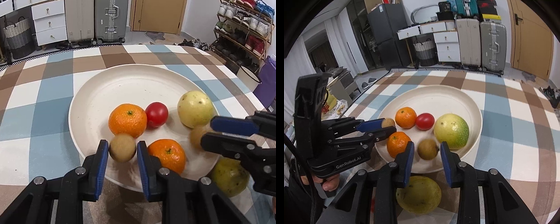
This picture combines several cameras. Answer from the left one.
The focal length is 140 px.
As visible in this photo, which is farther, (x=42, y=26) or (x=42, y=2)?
(x=42, y=26)

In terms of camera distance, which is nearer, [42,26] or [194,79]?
[194,79]

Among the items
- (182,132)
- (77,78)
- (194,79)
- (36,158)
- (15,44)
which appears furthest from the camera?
(15,44)

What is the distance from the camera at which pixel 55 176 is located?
0.381ft

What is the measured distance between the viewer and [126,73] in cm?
22.5

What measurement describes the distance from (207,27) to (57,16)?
6.689 feet

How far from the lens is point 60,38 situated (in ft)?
3.92

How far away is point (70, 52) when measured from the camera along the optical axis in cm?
29.0

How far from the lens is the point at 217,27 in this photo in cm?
120.2

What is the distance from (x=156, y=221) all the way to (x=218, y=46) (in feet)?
5.94

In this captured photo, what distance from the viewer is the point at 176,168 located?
0.11m

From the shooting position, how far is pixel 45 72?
0.23 metres

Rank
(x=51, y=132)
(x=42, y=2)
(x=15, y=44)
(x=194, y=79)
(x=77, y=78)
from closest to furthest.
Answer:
(x=51, y=132)
(x=77, y=78)
(x=194, y=79)
(x=42, y=2)
(x=15, y=44)

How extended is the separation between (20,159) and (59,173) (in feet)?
0.19

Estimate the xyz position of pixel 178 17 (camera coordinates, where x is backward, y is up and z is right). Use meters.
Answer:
(-1.984, 1.667, 0.776)

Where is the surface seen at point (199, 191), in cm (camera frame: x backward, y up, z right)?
(-6.5, -4.5, 3.7)

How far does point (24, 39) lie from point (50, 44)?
13.43 inches

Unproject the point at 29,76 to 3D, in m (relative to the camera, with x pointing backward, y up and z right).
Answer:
(-0.214, 0.073, -0.222)

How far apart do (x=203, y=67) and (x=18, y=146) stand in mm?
422

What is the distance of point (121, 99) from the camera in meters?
0.20

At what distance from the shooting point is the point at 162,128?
177 mm

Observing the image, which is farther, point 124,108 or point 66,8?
point 66,8
